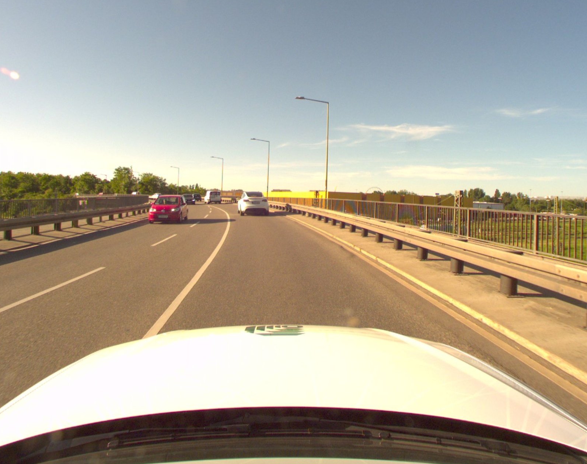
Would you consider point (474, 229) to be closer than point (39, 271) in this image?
No

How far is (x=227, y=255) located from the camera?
8669 millimetres

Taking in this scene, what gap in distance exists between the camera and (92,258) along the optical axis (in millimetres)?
8068

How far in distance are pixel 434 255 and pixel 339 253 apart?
210cm

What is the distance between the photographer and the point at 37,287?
219 inches

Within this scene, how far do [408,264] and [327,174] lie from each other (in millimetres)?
21171

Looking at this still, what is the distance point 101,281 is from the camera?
5975 millimetres

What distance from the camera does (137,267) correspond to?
723 centimetres

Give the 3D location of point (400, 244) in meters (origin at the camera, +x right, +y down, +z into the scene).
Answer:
(2.63, 0.28, 9.27)

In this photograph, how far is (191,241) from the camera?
10818 millimetres

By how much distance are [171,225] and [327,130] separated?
51.9 ft

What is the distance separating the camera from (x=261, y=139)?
154 ft

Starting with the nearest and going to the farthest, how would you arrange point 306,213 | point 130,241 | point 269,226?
point 130,241 → point 269,226 → point 306,213

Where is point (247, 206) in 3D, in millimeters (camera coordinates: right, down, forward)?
(-3016, -1652, 22630)

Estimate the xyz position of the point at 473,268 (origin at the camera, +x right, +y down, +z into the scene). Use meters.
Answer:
(3.28, 0.62, 6.96)

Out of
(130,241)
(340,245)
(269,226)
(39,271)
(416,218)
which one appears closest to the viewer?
(39,271)

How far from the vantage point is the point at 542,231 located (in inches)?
323

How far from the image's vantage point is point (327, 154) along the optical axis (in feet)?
90.6

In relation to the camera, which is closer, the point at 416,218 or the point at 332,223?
the point at 416,218

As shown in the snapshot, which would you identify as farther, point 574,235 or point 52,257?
point 52,257

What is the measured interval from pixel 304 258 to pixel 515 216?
529 centimetres

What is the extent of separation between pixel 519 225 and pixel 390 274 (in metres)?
4.40

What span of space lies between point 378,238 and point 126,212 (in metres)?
16.3
